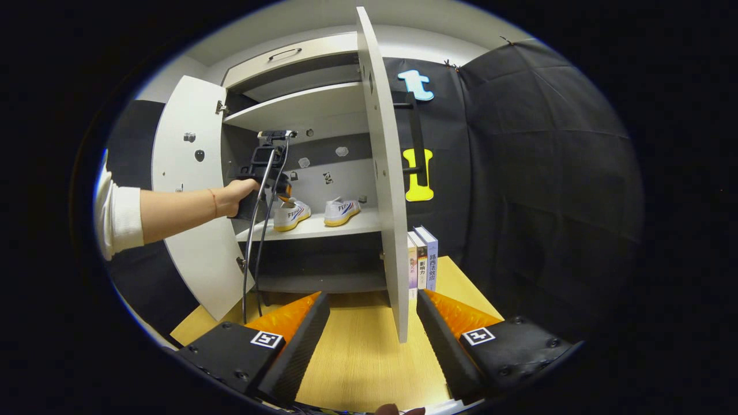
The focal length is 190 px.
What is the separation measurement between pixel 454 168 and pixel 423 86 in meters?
0.620

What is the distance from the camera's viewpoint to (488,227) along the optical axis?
89.5 centimetres

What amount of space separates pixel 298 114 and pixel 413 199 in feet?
2.477

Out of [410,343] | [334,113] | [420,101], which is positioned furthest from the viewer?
[420,101]

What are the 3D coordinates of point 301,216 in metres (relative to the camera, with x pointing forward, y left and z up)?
(0.582, 0.229, -0.017)

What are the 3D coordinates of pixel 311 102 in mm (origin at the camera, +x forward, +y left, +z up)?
(456, 184, 387)

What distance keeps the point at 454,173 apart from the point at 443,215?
0.293 m

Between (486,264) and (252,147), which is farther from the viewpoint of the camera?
(486,264)

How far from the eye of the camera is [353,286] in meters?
0.495

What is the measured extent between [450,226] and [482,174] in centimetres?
41.7

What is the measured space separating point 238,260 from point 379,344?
50.5 cm

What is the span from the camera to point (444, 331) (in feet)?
0.249

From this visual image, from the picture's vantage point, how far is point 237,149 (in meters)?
0.495

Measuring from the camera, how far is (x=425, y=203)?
3.365 ft

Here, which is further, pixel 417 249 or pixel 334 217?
pixel 417 249

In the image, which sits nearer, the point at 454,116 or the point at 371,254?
the point at 371,254

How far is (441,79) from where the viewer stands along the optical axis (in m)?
0.836

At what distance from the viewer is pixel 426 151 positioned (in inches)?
37.48

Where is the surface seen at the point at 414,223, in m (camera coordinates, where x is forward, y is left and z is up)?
(1.045, -0.258, -0.075)

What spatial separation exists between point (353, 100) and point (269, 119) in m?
0.310

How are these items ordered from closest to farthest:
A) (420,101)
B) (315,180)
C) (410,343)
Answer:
(410,343)
(315,180)
(420,101)

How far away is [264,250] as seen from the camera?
0.656 meters

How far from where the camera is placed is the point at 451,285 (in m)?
0.620
